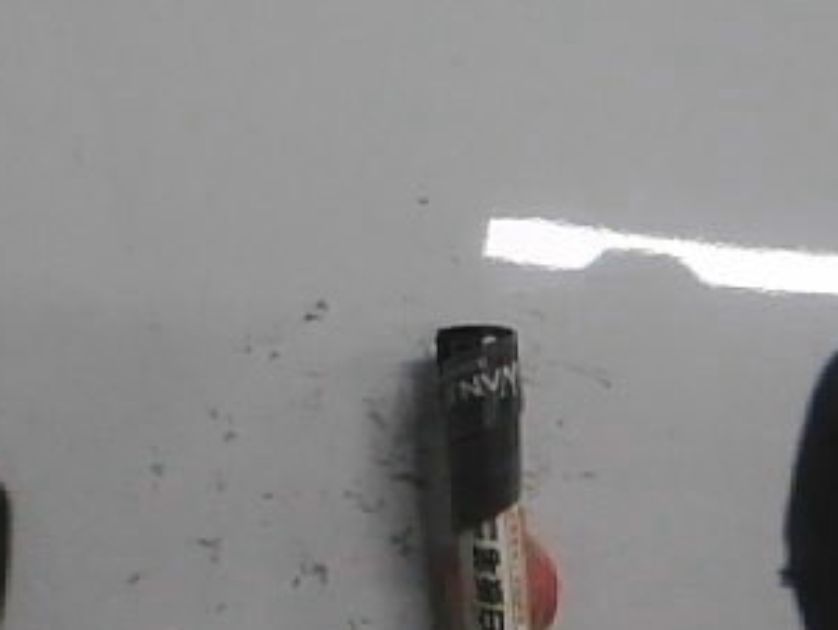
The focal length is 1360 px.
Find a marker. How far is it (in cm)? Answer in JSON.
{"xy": [477, 355], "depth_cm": 34.3}
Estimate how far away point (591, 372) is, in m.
0.379
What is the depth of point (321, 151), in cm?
38.7
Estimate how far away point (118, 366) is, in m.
0.382
